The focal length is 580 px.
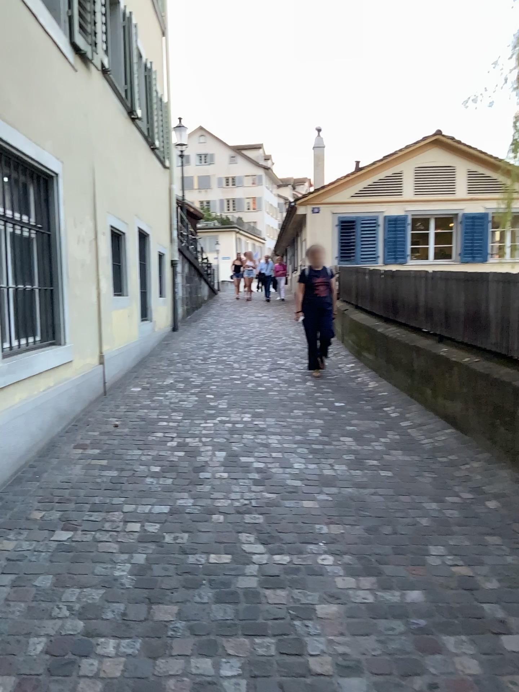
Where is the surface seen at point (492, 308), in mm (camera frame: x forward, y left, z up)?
(4297, -1743, 226)

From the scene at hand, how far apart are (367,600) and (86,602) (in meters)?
1.14

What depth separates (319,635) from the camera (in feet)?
7.12

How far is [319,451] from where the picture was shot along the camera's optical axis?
4.23 meters

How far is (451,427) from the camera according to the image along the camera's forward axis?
15.5 feet

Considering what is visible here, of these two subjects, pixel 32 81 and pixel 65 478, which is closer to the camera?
pixel 65 478

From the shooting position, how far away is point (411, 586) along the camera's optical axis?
2.50m

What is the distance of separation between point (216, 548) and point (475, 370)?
8.19 feet

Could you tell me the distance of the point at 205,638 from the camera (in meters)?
2.13

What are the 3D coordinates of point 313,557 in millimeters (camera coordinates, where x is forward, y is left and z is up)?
(2719, -261, -1031)

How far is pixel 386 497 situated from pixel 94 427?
2.37 meters

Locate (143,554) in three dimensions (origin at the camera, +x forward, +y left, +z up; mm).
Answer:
(2686, 537, -1006)

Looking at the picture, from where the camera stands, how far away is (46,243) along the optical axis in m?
4.56

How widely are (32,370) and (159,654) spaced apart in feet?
8.43

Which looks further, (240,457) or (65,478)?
(240,457)

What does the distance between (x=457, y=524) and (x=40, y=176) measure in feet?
12.6

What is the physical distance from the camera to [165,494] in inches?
132

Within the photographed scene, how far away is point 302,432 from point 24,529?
236 centimetres

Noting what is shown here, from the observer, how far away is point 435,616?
7.53 feet

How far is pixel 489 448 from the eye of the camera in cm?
405

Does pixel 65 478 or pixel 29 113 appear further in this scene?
pixel 29 113
